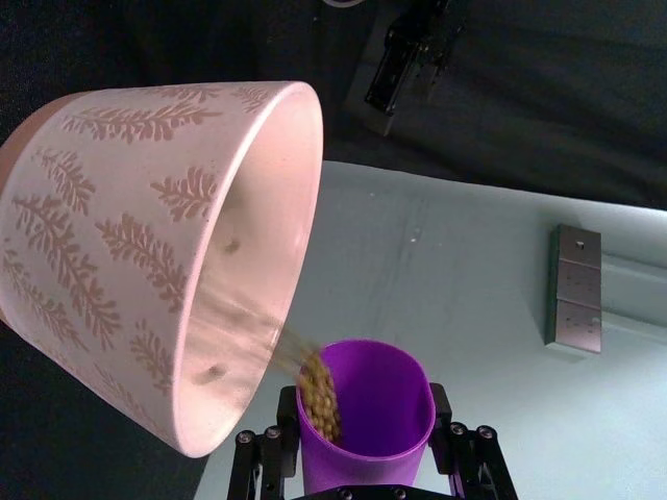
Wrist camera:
Q1. Tell me the distance between the camera and the point at (534, 265).
A1. 871 mm

Q2. Give me the depth of the cup seen at (367, 400).
A2. 167 mm

Q3. How far does the leaf-patterned bowl seen at (137, 251) lie from the point of view of this shot?
A3. 94 mm

Q4. Can you tell how far the point at (564, 90) is from the camera?
A4. 761 mm

Q5. How far is the point at (412, 349) from where the picture was taken?
A5. 787 mm

Q6. Where along the depth axis is the point at (482, 166), counting from the camera?
A6. 867 mm

